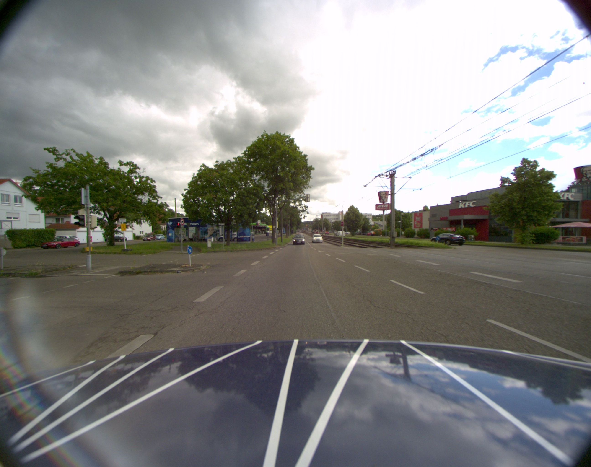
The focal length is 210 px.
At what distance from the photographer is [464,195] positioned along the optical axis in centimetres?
4424

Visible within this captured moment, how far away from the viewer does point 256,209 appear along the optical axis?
21.5m

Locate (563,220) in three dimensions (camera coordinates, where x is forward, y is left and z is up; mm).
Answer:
(31388, -40441, 2351)

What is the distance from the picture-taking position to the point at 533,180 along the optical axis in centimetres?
2117

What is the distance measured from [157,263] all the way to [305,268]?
10.1 meters

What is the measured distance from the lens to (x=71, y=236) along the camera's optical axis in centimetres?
3508

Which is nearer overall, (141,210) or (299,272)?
(299,272)

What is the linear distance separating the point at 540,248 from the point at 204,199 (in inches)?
1284

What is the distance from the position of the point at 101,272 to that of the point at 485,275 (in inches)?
671

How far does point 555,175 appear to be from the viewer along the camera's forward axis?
71.0 ft

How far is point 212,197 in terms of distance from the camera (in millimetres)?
18786

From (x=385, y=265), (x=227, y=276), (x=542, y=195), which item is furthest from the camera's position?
(x=542, y=195)

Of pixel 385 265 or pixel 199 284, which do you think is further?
pixel 385 265

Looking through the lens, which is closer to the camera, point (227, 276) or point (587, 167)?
point (227, 276)

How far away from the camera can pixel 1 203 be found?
1193 inches

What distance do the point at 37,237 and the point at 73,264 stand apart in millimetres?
26905

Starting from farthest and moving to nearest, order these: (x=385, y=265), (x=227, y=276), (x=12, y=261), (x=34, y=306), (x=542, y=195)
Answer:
1. (x=542, y=195)
2. (x=12, y=261)
3. (x=385, y=265)
4. (x=227, y=276)
5. (x=34, y=306)

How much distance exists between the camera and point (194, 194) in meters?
20.4

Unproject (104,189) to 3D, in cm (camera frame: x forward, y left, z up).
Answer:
(2046, 1892, 453)

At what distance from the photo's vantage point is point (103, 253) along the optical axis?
61.1ft

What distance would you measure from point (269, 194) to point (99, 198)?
17.8m

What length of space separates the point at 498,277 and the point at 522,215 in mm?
23120

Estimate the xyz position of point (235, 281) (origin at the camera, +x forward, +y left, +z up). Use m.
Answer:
(7.77, 2.28, -1.69)
